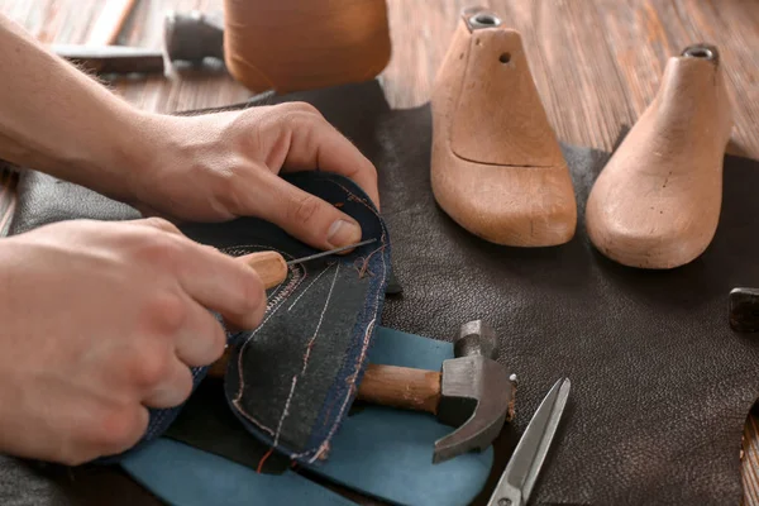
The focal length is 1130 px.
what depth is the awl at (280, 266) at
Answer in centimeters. Roughly 78.6 cm.
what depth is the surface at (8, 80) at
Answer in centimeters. Roughly 91.5 cm.
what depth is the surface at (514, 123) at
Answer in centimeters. Roughly 105.5 cm.
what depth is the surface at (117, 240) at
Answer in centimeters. Roughly 70.5 cm.
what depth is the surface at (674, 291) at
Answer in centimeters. Roughly 96.2 cm.
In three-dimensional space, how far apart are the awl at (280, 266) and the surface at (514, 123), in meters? It comes to 0.357 m.
